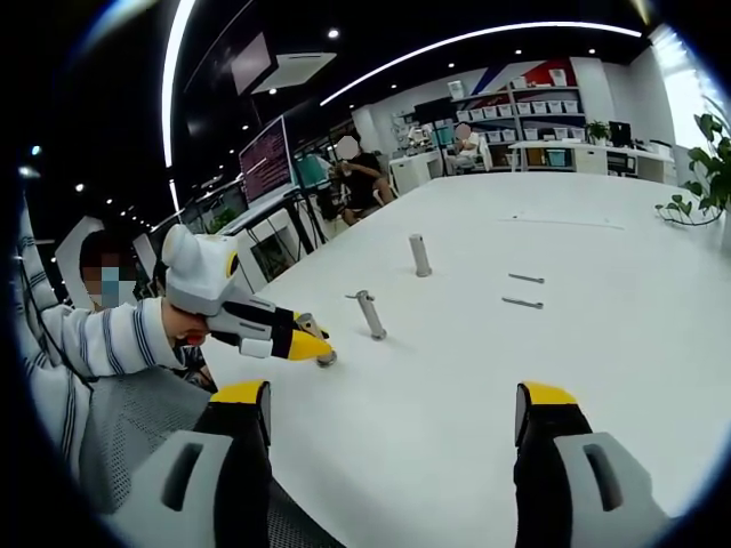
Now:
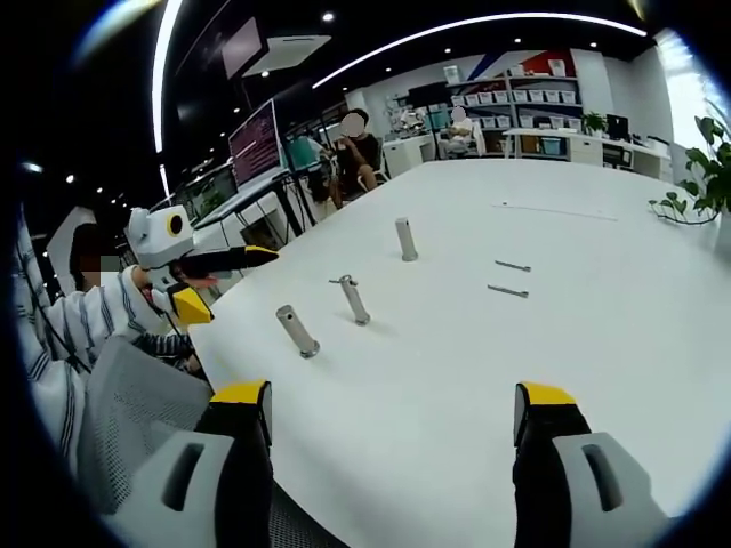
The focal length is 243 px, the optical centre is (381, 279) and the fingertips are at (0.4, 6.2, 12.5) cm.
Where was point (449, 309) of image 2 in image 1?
[465, 323]
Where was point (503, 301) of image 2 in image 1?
[517, 313]
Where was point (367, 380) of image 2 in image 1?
[384, 393]
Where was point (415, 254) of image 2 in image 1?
[429, 269]
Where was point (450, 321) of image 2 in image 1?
[466, 334]
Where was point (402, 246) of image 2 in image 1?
[416, 261]
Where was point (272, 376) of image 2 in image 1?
[287, 387]
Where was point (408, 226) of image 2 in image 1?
[422, 242]
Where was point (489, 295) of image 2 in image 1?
[503, 307]
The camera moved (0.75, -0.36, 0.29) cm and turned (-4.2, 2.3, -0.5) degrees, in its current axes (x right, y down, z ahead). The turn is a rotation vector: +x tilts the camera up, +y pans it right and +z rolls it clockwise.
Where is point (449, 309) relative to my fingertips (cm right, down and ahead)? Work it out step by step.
Same point in image 1: (465, 323)
Lens distortion: small
Without the rotation = (465, 323) rotated by (4.2, -2.3, 0.5) degrees = (453, 305)
Shift in x = 453 - 449 = 4 px, too small to triangulate
Estimated depth: about 26.2 cm
Right of the camera: about 7.6 cm
Down from the camera: about 3.4 cm
From the fingertips = (right, down, depth) - fingertips = (7.6, 3.4, 26.2) - (0.4, 6.2, 12.5) = (7.2, -2.8, 13.7) cm
Between the fingers? no
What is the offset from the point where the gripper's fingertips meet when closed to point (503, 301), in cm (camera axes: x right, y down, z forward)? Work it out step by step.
Same point in image 1: (517, 313)
Lens distortion: too large to triangulate
Estimated depth: about 24.5 cm
Right of the camera: about 13.5 cm
Down from the camera: about 2.5 cm
From the fingertips = (right, down, depth) - fingertips = (13.5, 2.5, 24.5) - (0.4, 6.2, 12.5) = (13.1, -3.7, 12.0) cm
Between the fingers? no
